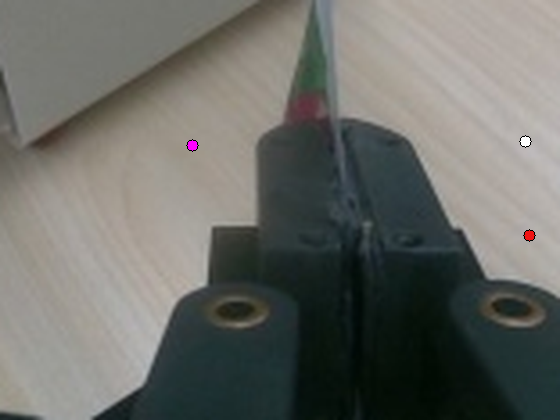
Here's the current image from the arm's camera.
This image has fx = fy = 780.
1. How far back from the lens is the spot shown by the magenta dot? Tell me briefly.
Estimated at 25.4 centimeters.
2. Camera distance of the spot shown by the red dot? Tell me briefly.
24.7 centimeters.
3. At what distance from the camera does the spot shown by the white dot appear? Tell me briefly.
Somewhere near 26.8 centimeters.
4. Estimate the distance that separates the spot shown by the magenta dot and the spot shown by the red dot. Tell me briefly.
I'd say 11.0 centimeters.
